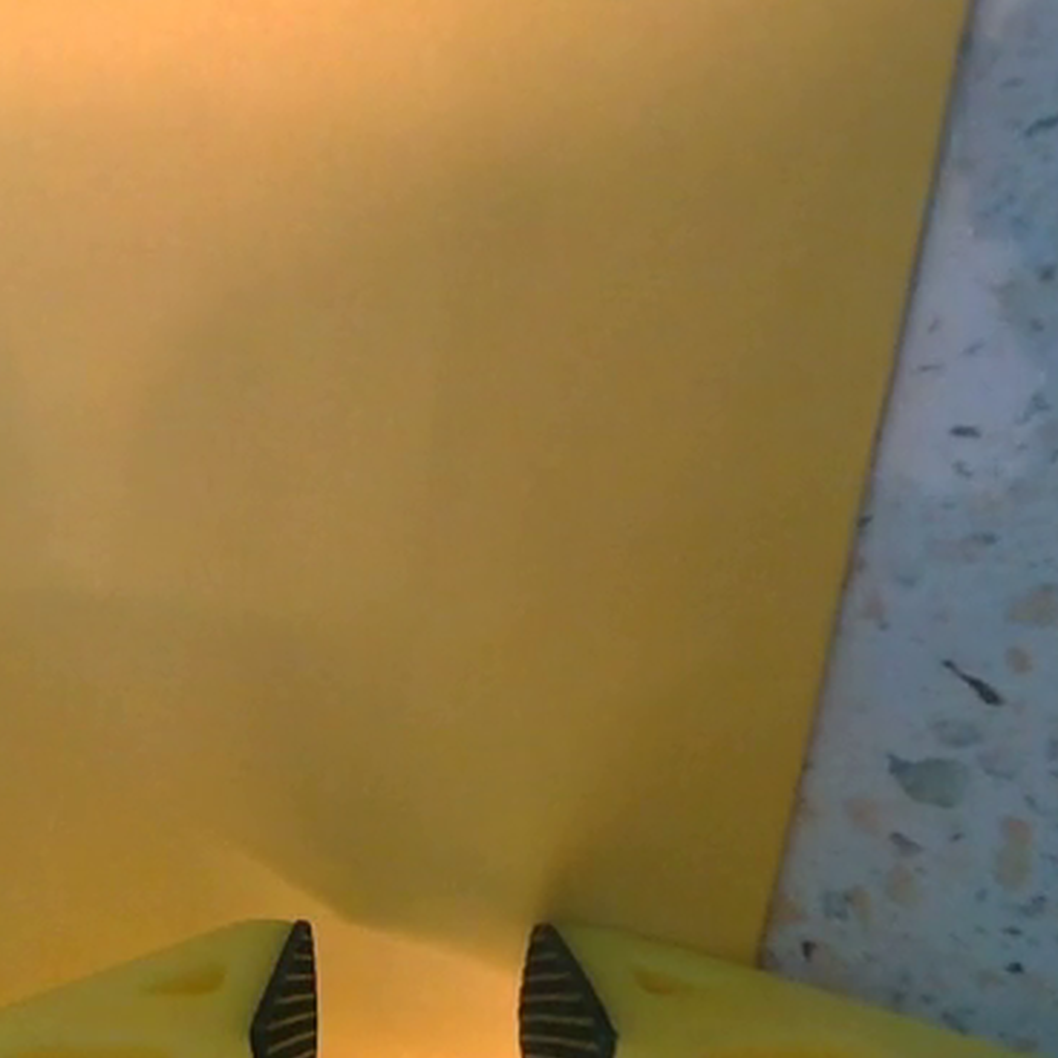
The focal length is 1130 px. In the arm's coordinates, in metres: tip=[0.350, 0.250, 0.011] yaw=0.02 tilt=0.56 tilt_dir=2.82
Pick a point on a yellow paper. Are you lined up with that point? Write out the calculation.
Yellow paper: at (399, 240)
Spot straight below the gripper: (453, 951)
Offset right in the picture ≈ -0.004 m
Offset up in the picture ≈ 0.058 m
Picture right, in the arm's axes = (cos(yaw), sin(yaw)) = (cos(0.02), sin(0.02)) = (1.000, 0.020)
Picture up, in the arm's axes = (-sin(yaw), cos(yaw)) = (-0.020, 1.000)
Move = offset right × picture right + offset up × picture up = -0.004 × (1.000, 0.020) + 0.058 × (-0.020, 1.000) = (-0.005, 0.058) m
Target = tip + move = (0.350, 0.250) + (-0.005, 0.058) = (0.345, 0.308) m
Length of the move = √((-0.005)² + 0.058²) = 0.058 m
Lined up (within 0.02 m)? 0.058 ≥ 0.02, so no
